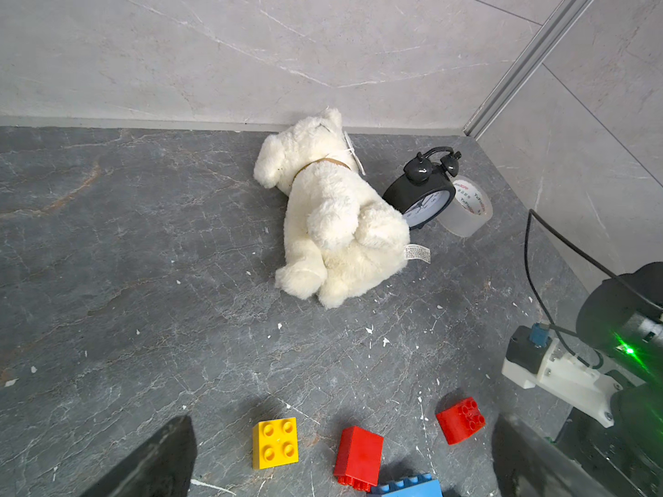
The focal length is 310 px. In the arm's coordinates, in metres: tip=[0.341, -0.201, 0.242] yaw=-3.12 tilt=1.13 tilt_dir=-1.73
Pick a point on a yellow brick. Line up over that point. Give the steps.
Yellow brick: pixel (275, 435)
Where the gripper would land: (249, 478)
Gap right in the picture ≈ 0.011 m
Gap up in the picture ≈ 0.026 m
Picture right, in the arm's axes = (cos(yaw), sin(yaw)) = (cos(-3.12), sin(-3.12)) = (-1.000, -0.022)
Picture up, in the arm's axes = (-sin(yaw), cos(yaw)) = (0.022, -1.000)
Move = gap right × picture right + gap up × picture up = 0.011 × (-1.000, -0.022) + 0.026 × (0.022, -1.000) = (-0.010, -0.026) m
Target = tip + move = (0.341, -0.201) + (-0.010, -0.026) = (0.331, -0.227) m
Distance to move = √((-0.010)² + (-0.026)²) = 0.028 m
Already lined up (within 0.02 m)? 0.028 ≥ 0.02, so no
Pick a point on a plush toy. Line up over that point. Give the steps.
Plush toy: pixel (345, 231)
Where the gripper would land: (249, 478)
Gap right in the picture ≈ 0.043 m
Gap up in the picture ≈ 0.177 m
Picture right, in the arm's axes = (cos(yaw), sin(yaw)) = (cos(-3.12), sin(-3.12)) = (-1.000, -0.022)
Picture up, in the arm's axes = (-sin(yaw), cos(yaw)) = (0.022, -1.000)
Move = gap right × picture right + gap up × picture up = 0.043 × (-1.000, -0.022) + 0.177 × (0.022, -1.000) = (-0.039, -0.178) m
Target = tip + move = (0.341, -0.201) + (-0.039, -0.178) = (0.302, -0.379) m
Distance to move = √((-0.039)² + (-0.178)²) = 0.182 m
Already lined up (within 0.02 m)? 0.182 ≥ 0.02, so no
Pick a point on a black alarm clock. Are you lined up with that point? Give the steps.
Black alarm clock: pixel (421, 193)
Where the gripper would land: (249, 478)
Gap right in the picture ≈ 0.165 m
Gap up in the picture ≈ 0.300 m
Picture right, in the arm's axes = (cos(yaw), sin(yaw)) = (cos(-3.12), sin(-3.12)) = (-1.000, -0.022)
Picture up, in the arm's axes = (-sin(yaw), cos(yaw)) = (0.022, -1.000)
Move = gap right × picture right + gap up × picture up = 0.165 × (-1.000, -0.022) + 0.300 × (0.022, -1.000) = (-0.158, -0.304) m
Target = tip + move = (0.341, -0.201) + (-0.158, -0.304) = (0.183, -0.505) m
Distance to move = √((-0.158)² + (-0.304)²) = 0.343 m
Lined up (within 0.02 m)? 0.343 ≥ 0.02, so no
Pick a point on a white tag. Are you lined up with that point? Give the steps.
White tag: pixel (415, 252)
Where the gripper would land: (249, 478)
Gap right in the picture ≈ 0.142 m
Gap up in the picture ≈ 0.204 m
Picture right, in the arm's axes = (cos(yaw), sin(yaw)) = (cos(-3.12), sin(-3.12)) = (-1.000, -0.022)
Picture up, in the arm's axes = (-sin(yaw), cos(yaw)) = (0.022, -1.000)
Move = gap right × picture right + gap up × picture up = 0.142 × (-1.000, -0.022) + 0.204 × (0.022, -1.000) = (-0.138, -0.207) m
Target = tip + move = (0.341, -0.201) + (-0.138, -0.207) = (0.203, -0.408) m
Distance to move = √((-0.138)² + (-0.207)²) = 0.249 m
Lined up (within 0.02 m)? 0.249 ≥ 0.02, so no
